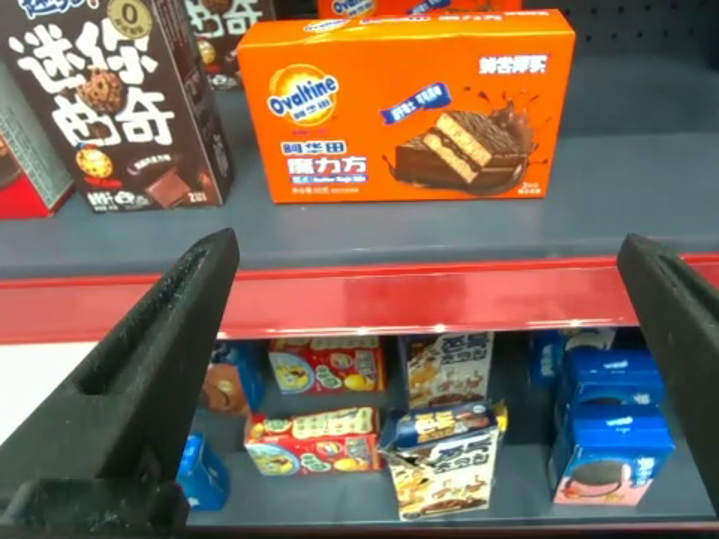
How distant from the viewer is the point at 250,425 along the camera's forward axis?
57.6 centimetres

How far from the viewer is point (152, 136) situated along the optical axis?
296 millimetres

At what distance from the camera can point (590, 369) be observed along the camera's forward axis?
21.46 inches

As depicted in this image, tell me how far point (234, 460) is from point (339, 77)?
517 mm

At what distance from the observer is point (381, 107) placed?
27.3 centimetres

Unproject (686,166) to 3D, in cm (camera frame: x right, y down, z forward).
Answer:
(22.0, -6.9, 32.1)

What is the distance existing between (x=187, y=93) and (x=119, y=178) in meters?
0.076

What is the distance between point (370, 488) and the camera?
58.3cm

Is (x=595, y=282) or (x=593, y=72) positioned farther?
(x=593, y=72)

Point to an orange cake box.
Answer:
(406,108)

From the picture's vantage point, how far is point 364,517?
0.562 metres

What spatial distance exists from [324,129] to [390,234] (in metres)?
0.070

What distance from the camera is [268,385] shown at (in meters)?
0.674

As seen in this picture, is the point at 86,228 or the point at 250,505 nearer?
the point at 86,228

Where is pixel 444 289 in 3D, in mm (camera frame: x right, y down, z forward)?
(48, 11, 278)

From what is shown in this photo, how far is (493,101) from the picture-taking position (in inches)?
10.44

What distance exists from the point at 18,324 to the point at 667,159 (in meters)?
0.428

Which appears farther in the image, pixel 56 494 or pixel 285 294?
pixel 285 294
